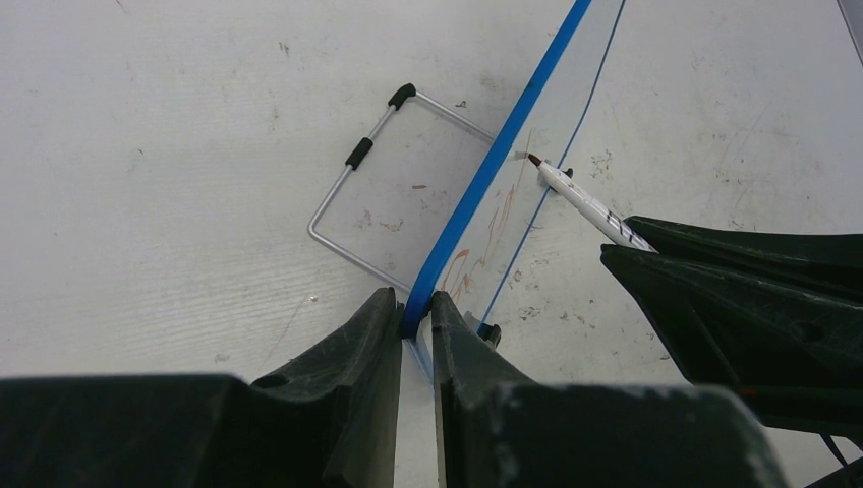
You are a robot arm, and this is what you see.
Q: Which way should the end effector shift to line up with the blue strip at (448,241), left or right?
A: right
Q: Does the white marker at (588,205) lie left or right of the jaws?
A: right
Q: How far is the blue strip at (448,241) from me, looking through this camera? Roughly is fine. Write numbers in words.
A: thirteen centimetres
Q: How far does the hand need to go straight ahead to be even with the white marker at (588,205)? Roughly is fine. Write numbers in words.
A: six centimetres
